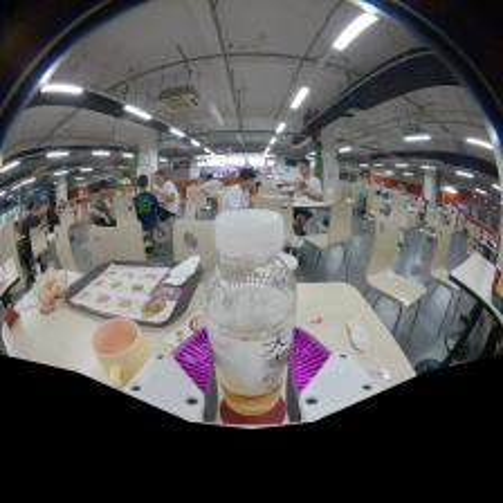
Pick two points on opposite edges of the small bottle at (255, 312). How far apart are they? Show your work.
Real span ≈ 4.7 cm
Edges: (205, 312), (295, 312)
Apparent span = 295 - 205 = 90 px
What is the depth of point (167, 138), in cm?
622.3
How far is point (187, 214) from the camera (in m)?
2.676
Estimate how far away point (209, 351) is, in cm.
10.6
